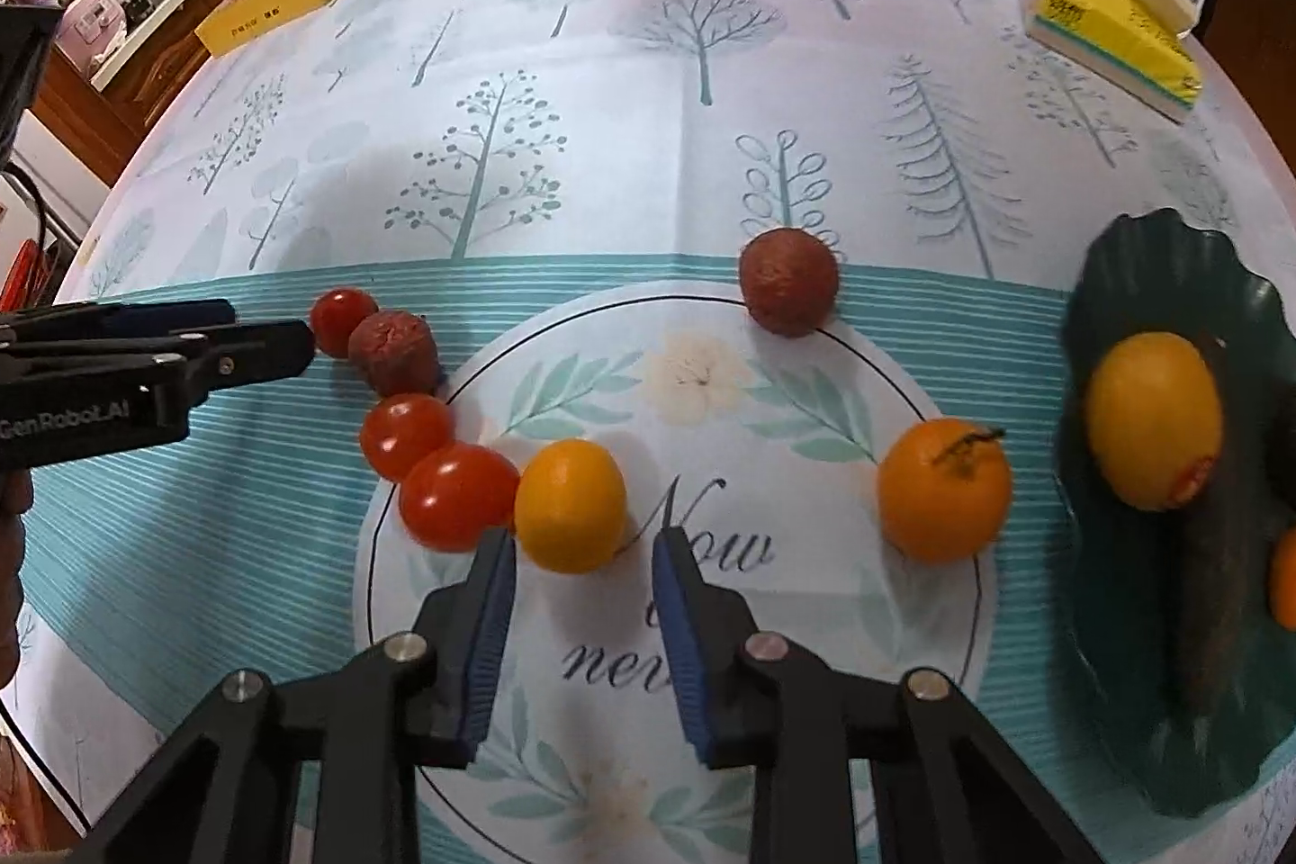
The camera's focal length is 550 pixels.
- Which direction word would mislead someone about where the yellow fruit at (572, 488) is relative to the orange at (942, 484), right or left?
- right
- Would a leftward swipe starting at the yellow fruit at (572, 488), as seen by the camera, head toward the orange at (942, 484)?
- no
